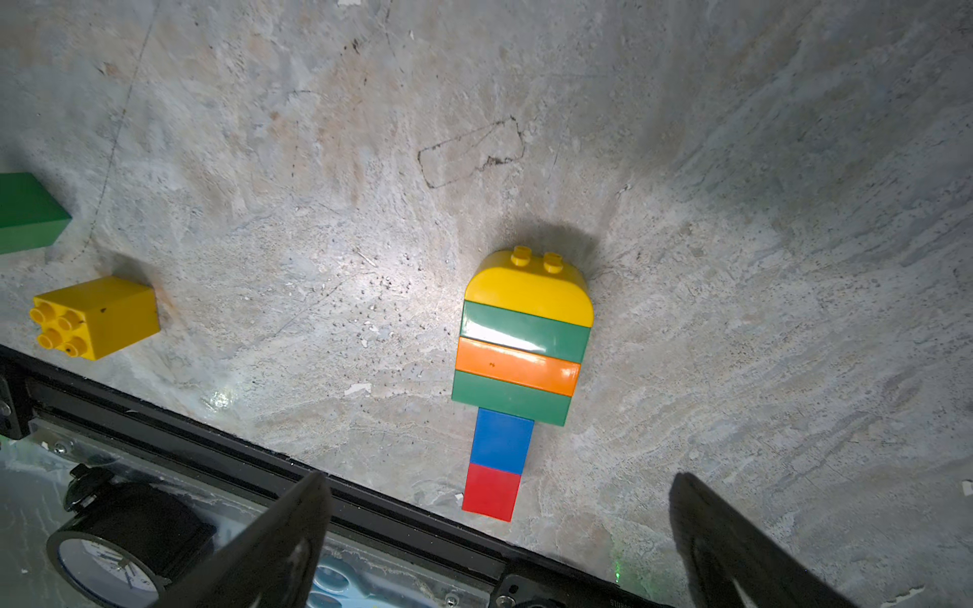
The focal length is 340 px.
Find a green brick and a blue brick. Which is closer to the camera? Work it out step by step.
Green brick: pixel (525, 332), depth ~ 17.1 cm
Blue brick: pixel (501, 438), depth ~ 19.5 cm
Depths: 17.1 < 19.5
Closer: green brick
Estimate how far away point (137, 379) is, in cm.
26.1
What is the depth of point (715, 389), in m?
0.202
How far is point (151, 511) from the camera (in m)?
0.284
